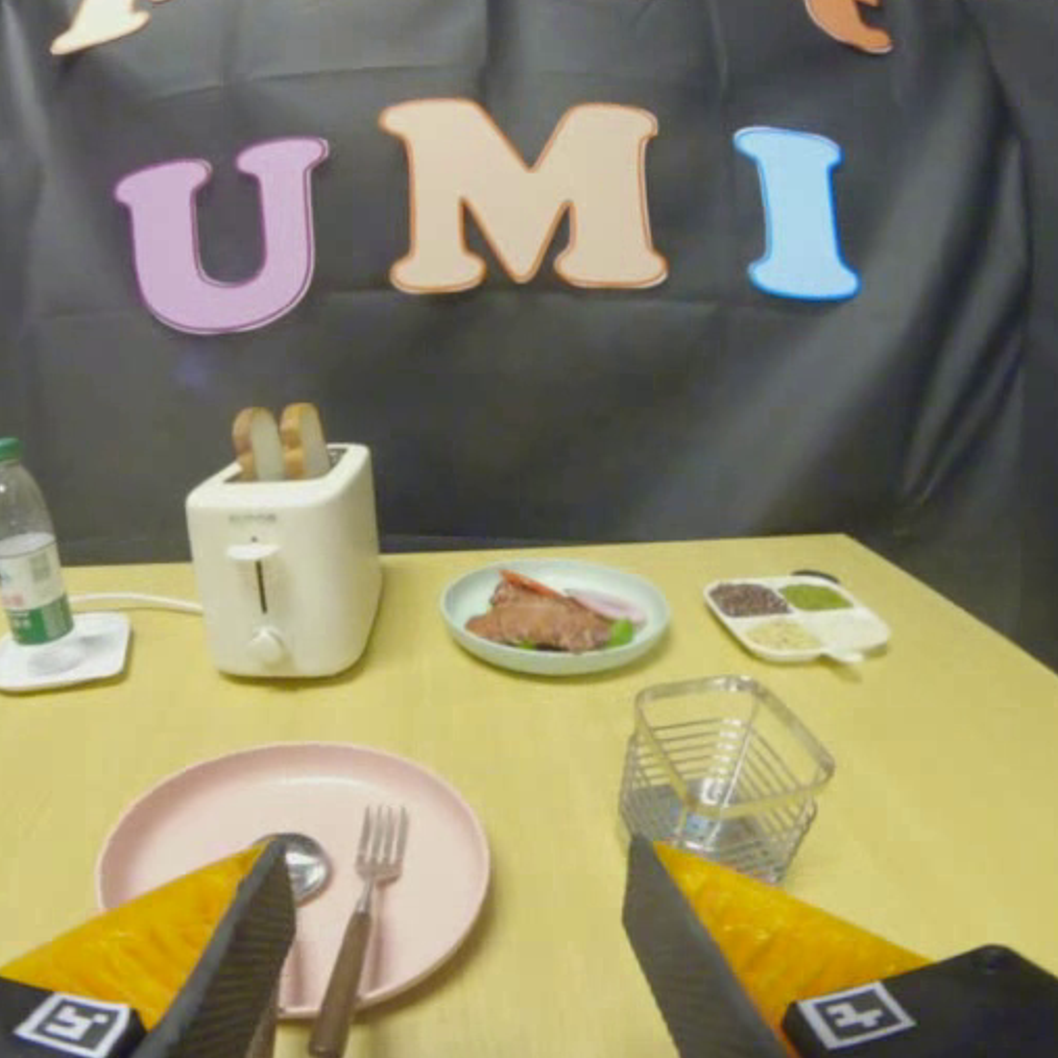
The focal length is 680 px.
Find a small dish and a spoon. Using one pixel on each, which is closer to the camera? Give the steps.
Small dish: at (614, 591), depth: about 65.4 cm
Spoon: at (309, 867), depth: about 32.6 cm
Compare the depths: 32.6 < 65.4
Answer: spoon
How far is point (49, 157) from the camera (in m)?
0.657
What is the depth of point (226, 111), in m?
0.655
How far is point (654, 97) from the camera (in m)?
0.654
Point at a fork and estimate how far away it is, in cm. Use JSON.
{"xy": [382, 825], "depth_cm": 36.2}
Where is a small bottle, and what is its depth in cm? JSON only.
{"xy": [11, 501], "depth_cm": 47.6}
